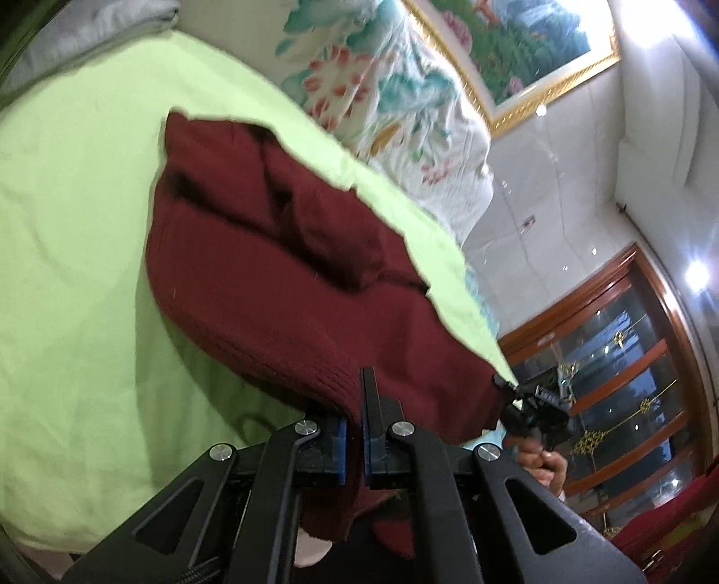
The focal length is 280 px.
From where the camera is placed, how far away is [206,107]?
0.964 ft

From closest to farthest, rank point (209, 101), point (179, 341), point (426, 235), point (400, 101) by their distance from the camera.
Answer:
1. point (179, 341)
2. point (209, 101)
3. point (400, 101)
4. point (426, 235)

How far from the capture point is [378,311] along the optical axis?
0.38m

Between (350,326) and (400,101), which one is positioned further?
(400,101)

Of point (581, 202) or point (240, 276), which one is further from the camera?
point (581, 202)

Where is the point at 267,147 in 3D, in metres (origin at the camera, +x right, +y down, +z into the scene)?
(-0.126, -0.225, 0.349)

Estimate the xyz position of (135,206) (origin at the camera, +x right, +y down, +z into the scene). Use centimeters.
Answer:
(-17.7, -7.7, 16.4)

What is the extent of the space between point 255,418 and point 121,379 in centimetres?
9.6

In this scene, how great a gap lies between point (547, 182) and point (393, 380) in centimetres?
161.4

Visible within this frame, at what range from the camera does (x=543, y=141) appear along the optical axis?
0.97 m

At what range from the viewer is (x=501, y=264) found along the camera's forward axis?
70.41 inches

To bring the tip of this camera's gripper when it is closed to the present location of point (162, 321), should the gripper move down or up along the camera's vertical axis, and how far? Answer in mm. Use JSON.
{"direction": "up", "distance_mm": 21}

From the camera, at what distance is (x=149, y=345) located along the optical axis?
0.450 ft

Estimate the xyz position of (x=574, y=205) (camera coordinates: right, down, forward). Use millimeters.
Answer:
(1511, -652, 1367)

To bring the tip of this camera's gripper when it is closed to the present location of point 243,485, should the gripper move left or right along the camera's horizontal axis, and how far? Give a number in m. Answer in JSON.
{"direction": "left", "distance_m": 0.029}

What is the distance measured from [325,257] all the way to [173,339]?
0.643ft

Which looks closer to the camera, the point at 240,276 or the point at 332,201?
the point at 240,276

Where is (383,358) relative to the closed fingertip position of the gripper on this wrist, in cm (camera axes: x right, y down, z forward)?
(3.6, 3.4, 19.4)

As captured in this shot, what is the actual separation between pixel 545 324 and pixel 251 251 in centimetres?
229.0

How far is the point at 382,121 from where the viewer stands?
628mm

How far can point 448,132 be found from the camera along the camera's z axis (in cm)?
73.5

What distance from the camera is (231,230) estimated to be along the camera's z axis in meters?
0.24

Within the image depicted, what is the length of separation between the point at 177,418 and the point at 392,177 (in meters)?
0.83

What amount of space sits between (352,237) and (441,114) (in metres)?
0.65

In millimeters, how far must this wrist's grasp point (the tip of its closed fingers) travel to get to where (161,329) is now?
127

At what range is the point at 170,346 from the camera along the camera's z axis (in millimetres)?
149

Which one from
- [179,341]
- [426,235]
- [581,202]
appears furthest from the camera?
[581,202]
